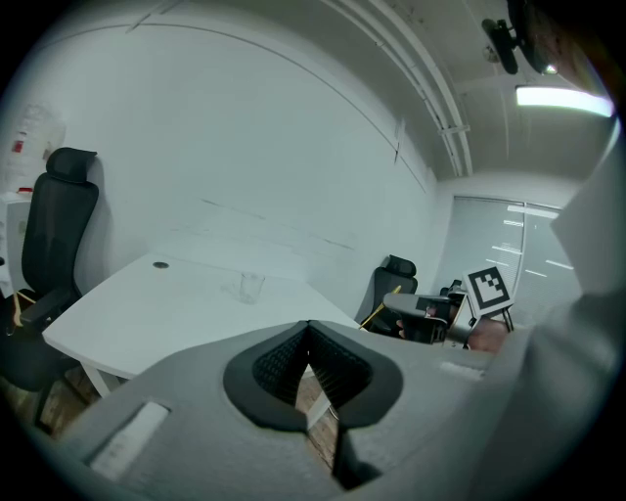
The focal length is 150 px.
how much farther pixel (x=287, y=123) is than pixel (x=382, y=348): 628 mm
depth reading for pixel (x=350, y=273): 1179 mm
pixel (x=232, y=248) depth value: 698 mm
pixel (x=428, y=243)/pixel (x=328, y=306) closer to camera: pixel (x=328, y=306)
